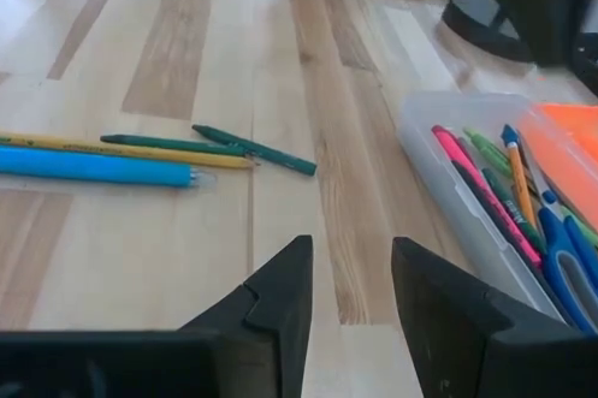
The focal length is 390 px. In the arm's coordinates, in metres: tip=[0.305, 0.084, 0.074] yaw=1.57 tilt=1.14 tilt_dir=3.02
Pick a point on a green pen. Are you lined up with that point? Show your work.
Green pen: pixel (217, 135)
Going straight down, the gripper lands at: (283, 369)
Offset right in the picture ≈ -0.055 m
Offset up in the picture ≈ 0.145 m
Picture right, in the arm's axes = (cos(yaw), sin(yaw)) = (cos(1.57), sin(1.57)) = (0.001, 1.000)
Picture up, in the arm's axes = (-sin(yaw), cos(yaw)) = (-1.000, 0.001)
Move = offset right × picture right + offset up × picture up = -0.055 × (0.001, 1.000) + 0.145 × (-1.000, 0.001) = (-0.145, -0.055) m
Target = tip + move = (0.305, 0.084) + (-0.145, -0.055) = (0.160, 0.029) m
Distance to move = √((-0.145)² + (-0.055)²) = 0.155 m
Lined up (within 0.02 m)? 0.155 ≥ 0.02, so no
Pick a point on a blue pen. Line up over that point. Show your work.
Blue pen: pixel (39, 162)
Going straight down, the gripper lands at: (283, 369)
Offset right in the picture ≈ -0.140 m
Offset up in the picture ≈ 0.089 m
Picture right, in the arm's axes = (cos(yaw), sin(yaw)) = (cos(1.57), sin(1.57)) = (0.001, 1.000)
Picture up, in the arm's axes = (-sin(yaw), cos(yaw)) = (-1.000, 0.001)
Move = offset right × picture right + offset up × picture up = -0.140 × (0.001, 1.000) + 0.089 × (-1.000, 0.001) = (-0.089, -0.140) m
Target = tip + move = (0.305, 0.084) + (-0.089, -0.140) = (0.216, -0.056) m
Distance to move = √((-0.089)² + (-0.140)²) = 0.166 m
Lined up to begin with (within 0.02 m)? 0.166 ≥ 0.02, so no
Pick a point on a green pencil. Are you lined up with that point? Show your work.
Green pencil: pixel (131, 140)
Going straight down, the gripper lands at: (283, 369)
Offset right in the picture ≈ -0.104 m
Offset up in the picture ≈ 0.124 m
Picture right, in the arm's axes = (cos(yaw), sin(yaw)) = (cos(1.57), sin(1.57)) = (0.001, 1.000)
Picture up, in the arm's axes = (-sin(yaw), cos(yaw)) = (-1.000, 0.001)
Move = offset right × picture right + offset up × picture up = -0.104 × (0.001, 1.000) + 0.124 × (-1.000, 0.001) = (-0.124, -0.104) m
Target = tip + move = (0.305, 0.084) + (-0.124, -0.104) = (0.181, -0.020) m
Distance to move = √((-0.124)² + (-0.104)²) = 0.162 m
Lined up (within 0.02 m)? 0.162 ≥ 0.02, so no
